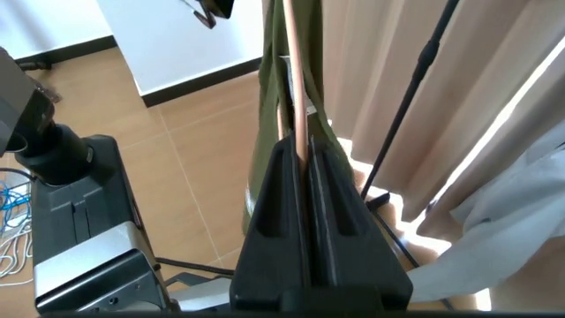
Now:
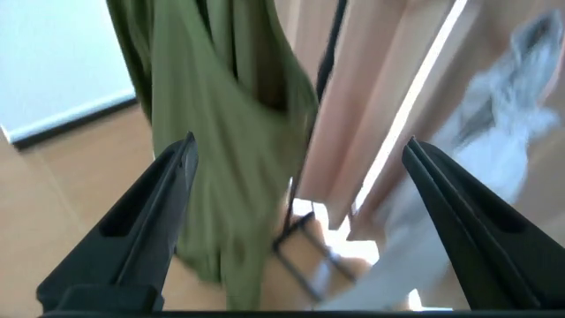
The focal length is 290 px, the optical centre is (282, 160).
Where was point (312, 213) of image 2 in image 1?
[387, 195]
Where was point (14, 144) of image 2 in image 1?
[143, 98]
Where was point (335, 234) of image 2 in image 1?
[406, 225]
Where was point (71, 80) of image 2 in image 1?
[189, 49]
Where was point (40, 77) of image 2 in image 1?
[167, 44]
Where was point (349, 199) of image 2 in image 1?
[428, 193]
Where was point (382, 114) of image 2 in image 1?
[482, 108]
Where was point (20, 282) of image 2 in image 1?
[141, 206]
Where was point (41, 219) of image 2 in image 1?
[157, 162]
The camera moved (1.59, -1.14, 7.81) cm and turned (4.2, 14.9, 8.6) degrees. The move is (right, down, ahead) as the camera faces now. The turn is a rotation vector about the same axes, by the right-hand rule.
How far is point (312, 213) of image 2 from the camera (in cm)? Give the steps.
In image 1: (387, 195)
Lens distortion: small
With the camera's turn undone = (387, 195) rotated by (-4.2, -14.9, -8.6) degrees = (314, 204)
Shift in y = 204 - 213 = -9 px, too small to triangulate
Estimated depth ~ 127.3 cm
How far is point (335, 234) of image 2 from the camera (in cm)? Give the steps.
In image 1: (406, 225)
Lens distortion: small
With the camera's turn undone = (406, 225) rotated by (-4.2, -14.9, -8.6) degrees = (335, 229)
Shift in y = 229 - 234 = -5 px, too small to triangulate
Estimated depth ~ 118.1 cm
